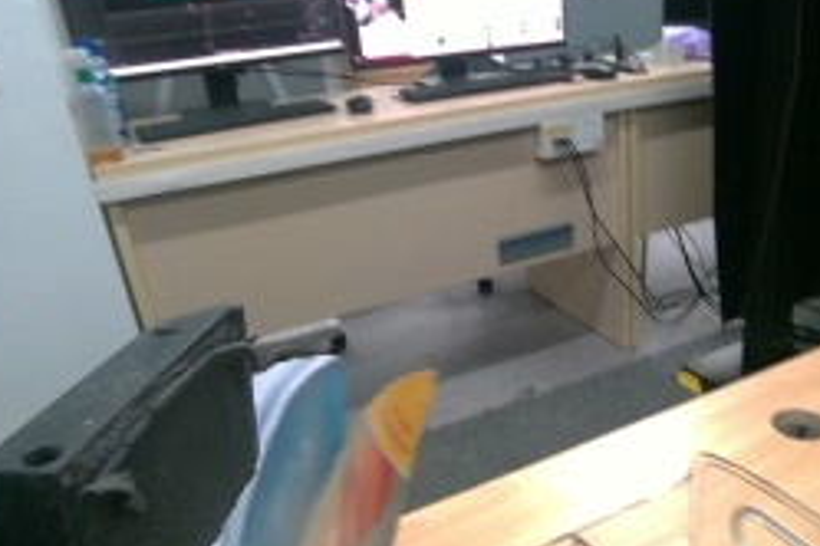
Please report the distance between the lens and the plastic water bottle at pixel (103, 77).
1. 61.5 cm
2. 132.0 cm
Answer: 2. 132.0 cm
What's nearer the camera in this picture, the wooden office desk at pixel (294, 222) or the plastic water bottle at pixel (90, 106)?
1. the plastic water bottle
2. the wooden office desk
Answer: 1. the plastic water bottle
